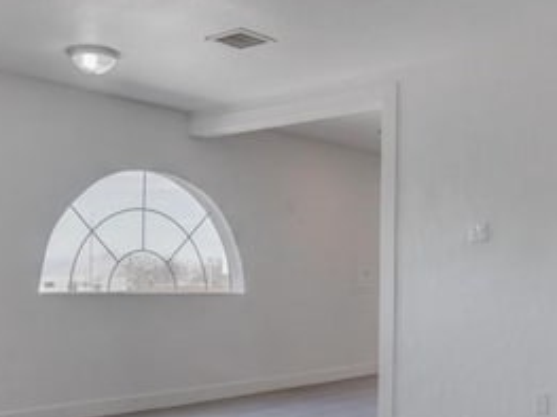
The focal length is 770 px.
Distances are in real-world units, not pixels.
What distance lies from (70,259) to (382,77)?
2798 mm

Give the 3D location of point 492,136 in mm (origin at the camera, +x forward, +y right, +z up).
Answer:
(4867, 1372, 460)

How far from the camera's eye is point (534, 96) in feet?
15.3

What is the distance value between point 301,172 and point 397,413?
3.43 metres

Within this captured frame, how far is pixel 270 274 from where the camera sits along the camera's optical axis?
7621 mm

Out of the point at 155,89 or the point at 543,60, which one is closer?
the point at 543,60

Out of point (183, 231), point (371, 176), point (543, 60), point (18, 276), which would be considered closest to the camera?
point (543, 60)

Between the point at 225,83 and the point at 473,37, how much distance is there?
2.04 m

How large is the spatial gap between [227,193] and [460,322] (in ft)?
9.90

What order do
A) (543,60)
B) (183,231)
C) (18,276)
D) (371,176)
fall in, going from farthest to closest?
(371,176)
(183,231)
(18,276)
(543,60)

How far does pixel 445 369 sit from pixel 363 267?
372 centimetres

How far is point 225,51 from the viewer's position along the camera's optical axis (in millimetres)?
5078

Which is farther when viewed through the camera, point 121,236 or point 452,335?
point 121,236

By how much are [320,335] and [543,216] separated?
3.89 metres

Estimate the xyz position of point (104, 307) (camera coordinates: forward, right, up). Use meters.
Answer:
(6.30, -1.37, -0.80)

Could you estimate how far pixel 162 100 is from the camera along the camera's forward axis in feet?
21.6

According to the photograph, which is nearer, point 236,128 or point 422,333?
point 422,333

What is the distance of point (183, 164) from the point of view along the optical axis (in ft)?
22.8

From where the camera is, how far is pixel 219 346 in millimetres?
7111

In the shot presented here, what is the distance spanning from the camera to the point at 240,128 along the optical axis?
21.9ft

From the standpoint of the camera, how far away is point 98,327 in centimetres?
625

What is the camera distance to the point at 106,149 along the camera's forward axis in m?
6.42

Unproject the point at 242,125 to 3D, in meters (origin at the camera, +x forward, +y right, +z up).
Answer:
(6.64, -0.29, 0.69)
